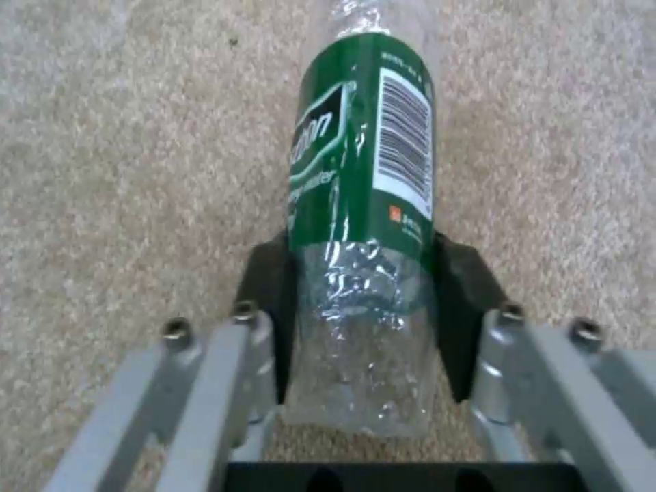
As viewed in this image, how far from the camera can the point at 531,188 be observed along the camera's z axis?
0.163m

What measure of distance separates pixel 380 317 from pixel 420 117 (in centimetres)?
5.4

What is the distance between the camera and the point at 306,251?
0.102m

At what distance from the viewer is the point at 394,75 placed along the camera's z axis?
0.109 meters

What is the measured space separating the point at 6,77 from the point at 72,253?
0.265ft

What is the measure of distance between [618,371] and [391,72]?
0.085 metres

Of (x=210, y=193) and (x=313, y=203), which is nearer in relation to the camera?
(x=313, y=203)

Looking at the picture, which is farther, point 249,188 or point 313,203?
point 249,188

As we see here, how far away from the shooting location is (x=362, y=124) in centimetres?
10.3

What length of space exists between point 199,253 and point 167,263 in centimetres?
1.3

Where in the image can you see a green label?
(363, 151)

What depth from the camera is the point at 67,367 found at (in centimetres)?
12.3

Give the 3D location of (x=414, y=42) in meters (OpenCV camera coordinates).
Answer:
(0.031, -0.055, 0.118)

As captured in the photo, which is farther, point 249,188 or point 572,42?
point 572,42

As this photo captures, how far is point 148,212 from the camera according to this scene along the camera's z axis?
14.3 cm

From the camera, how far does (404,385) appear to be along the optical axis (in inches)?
3.89

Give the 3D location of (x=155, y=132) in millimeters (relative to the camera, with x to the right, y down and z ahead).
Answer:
(-81, -41, 155)

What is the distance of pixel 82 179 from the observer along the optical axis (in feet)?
0.475
